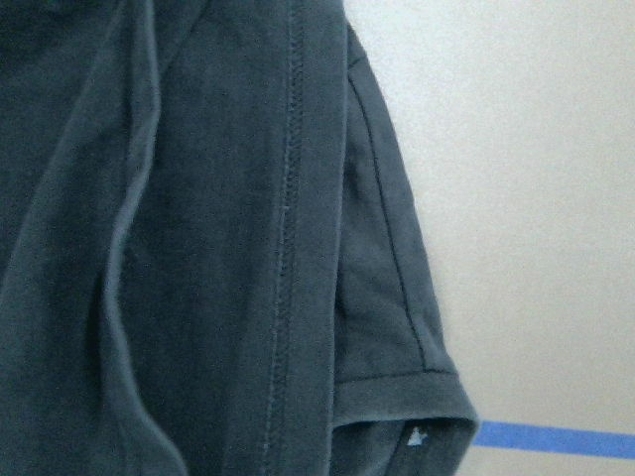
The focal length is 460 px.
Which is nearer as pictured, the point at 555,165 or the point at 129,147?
the point at 129,147

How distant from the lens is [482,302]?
18.3cm

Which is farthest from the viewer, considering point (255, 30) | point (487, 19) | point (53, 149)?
point (487, 19)

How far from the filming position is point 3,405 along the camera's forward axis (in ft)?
0.444

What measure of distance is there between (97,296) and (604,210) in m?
0.206

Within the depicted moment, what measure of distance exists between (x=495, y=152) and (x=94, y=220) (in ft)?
0.510

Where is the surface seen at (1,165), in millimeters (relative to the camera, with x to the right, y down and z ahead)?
(-102, -23, 147)

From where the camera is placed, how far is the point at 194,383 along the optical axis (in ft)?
0.497

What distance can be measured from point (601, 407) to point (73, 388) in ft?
0.658

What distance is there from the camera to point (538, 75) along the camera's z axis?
20.1 centimetres

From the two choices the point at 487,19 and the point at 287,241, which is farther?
the point at 487,19

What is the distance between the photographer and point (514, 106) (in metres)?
0.196

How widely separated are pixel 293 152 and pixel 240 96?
0.092ft

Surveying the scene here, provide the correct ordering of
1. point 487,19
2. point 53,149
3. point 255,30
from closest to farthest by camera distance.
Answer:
point 53,149, point 255,30, point 487,19

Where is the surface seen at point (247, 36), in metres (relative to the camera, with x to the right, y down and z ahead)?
(-0.026, -0.074, 0.169)

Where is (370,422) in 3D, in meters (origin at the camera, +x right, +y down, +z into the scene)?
(0.019, 0.067, 0.165)

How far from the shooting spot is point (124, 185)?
0.153 metres

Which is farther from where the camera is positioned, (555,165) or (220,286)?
(555,165)

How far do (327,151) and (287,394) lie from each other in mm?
86

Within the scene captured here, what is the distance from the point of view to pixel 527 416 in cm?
18.2

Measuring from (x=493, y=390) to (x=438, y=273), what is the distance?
0.051 m

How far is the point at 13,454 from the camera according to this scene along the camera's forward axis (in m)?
0.136

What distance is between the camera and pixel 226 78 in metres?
0.166
